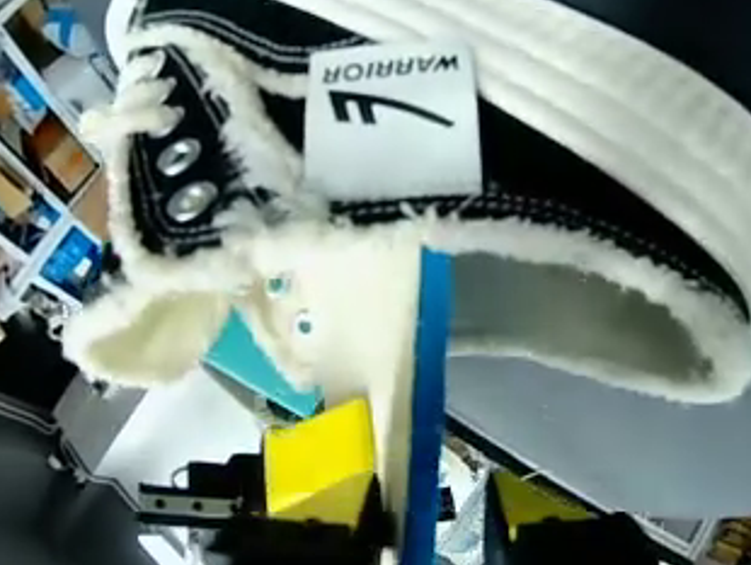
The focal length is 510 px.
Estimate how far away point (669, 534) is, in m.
1.141
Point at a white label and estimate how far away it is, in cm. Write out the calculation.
Pixel: (396, 105)
Edges: (305, 125), (475, 115)
Size in pixels = √((475 - 305)² + (125 - 115)²) = 170 px
Physical size ≈ 3.4 cm
Distance from the camera = focal length · physical size / size in pixels = 510 · 3.4 / 170 = 10.2 cm
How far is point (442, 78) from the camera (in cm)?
9.6
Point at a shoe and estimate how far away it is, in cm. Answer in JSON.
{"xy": [621, 241], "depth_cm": 8.5}
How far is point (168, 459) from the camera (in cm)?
359.9
